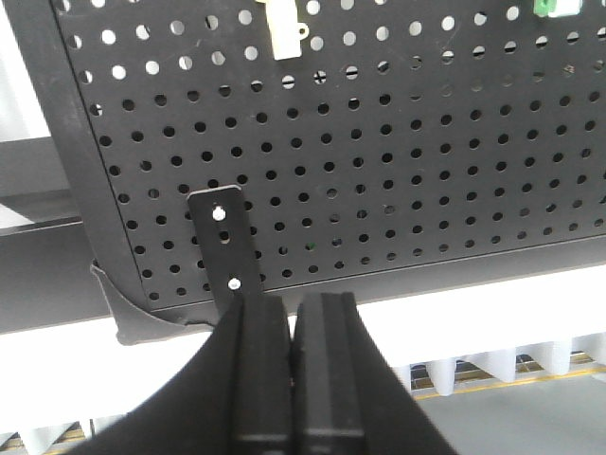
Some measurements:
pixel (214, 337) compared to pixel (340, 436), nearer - Pixel (340, 436)
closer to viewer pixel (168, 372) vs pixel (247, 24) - Pixel (247, 24)
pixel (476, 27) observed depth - 9.1 in
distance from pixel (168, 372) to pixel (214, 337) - 8.4 in
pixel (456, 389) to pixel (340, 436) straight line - 52.4 in
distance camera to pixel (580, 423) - 44.1 in
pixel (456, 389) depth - 49.0 in
